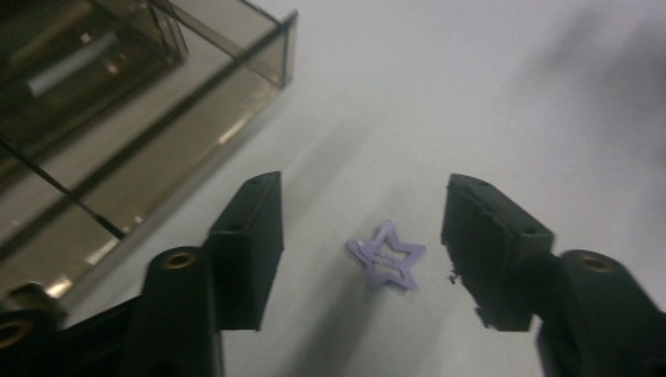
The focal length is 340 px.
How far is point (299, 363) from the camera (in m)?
0.115
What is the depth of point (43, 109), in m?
0.125
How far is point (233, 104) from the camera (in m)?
0.104
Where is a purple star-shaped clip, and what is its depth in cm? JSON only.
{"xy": [366, 248], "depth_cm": 13.5}
